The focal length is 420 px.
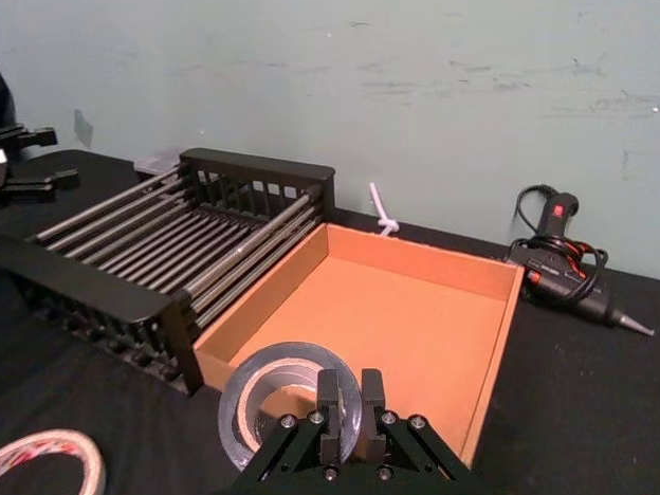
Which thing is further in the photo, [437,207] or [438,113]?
[437,207]

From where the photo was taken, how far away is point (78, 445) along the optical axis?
0.887ft

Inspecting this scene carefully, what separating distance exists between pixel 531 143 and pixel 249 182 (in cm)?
30.0

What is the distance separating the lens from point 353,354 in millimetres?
337

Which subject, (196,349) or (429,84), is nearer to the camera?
(196,349)

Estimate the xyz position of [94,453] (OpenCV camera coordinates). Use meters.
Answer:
(-0.152, 0.133, 0.265)

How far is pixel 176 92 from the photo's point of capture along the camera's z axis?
622 millimetres

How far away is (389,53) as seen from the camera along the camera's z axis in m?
0.431

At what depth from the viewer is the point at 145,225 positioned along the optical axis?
1.592 feet

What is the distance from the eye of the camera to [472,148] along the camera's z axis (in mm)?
435

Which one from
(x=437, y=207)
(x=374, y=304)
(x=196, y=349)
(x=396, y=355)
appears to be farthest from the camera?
(x=437, y=207)

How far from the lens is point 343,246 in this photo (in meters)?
0.443

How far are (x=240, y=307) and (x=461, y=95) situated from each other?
0.972 feet

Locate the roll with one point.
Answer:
(285, 410)

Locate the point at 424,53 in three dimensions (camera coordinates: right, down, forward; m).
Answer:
(0.094, -0.193, 0.414)

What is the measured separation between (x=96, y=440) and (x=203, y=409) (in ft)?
0.240

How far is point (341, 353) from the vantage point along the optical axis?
13.34 inches

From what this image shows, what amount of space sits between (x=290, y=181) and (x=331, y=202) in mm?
50
